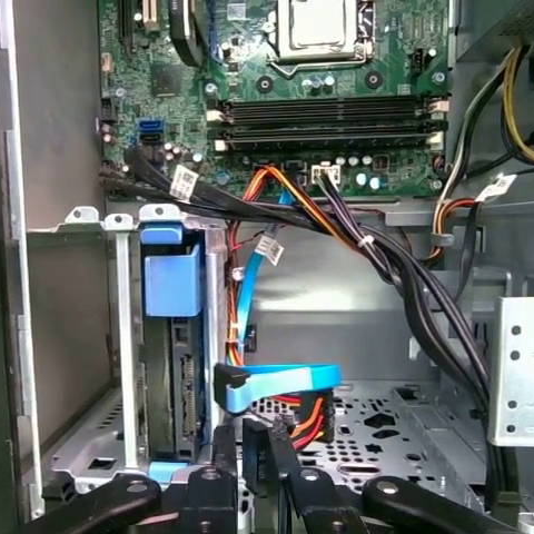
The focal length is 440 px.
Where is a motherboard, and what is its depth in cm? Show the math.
Location: (226, 88)
Edges: (101, 98), (445, 98)
Apparent size = 445 - 101 = 344 px
Real size ≈ 23.5 cm
Depth = focal length * real size / apparent size = 440 * 23.5 / 344 = 30.1 cm
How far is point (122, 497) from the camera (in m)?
0.101
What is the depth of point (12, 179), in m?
0.178
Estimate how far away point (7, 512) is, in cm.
18.7
